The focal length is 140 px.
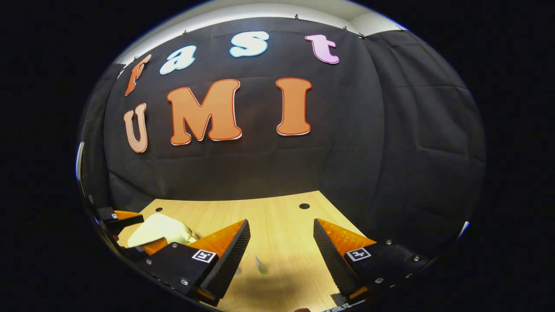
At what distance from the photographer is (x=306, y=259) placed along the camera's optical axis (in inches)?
12.95

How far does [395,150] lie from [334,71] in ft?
1.83

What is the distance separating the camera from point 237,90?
505 mm

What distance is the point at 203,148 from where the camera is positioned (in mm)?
579

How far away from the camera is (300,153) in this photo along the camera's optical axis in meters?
0.69

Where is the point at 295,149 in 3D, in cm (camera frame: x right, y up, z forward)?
(8.3, 5.7, 67.2)

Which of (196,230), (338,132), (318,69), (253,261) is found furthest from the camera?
(338,132)

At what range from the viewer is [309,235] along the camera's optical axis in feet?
1.48

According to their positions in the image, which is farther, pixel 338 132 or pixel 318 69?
pixel 338 132

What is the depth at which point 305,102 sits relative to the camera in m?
0.58

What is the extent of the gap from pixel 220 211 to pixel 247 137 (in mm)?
442

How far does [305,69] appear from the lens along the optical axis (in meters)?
0.52

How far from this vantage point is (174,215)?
1.742 feet

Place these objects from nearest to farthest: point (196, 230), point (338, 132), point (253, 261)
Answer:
point (253, 261) → point (196, 230) → point (338, 132)

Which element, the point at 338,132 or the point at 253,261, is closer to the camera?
the point at 253,261

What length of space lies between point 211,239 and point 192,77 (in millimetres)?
682

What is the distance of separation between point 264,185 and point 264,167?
4.66 inches

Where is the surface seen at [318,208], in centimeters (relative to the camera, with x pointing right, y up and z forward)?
(19.8, -26.9, 63.0)

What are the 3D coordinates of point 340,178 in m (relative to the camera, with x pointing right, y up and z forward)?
(0.386, -0.131, 0.797)

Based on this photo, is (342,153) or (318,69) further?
(342,153)

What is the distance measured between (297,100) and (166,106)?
622 mm

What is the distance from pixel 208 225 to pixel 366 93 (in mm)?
1072

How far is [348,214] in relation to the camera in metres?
0.80
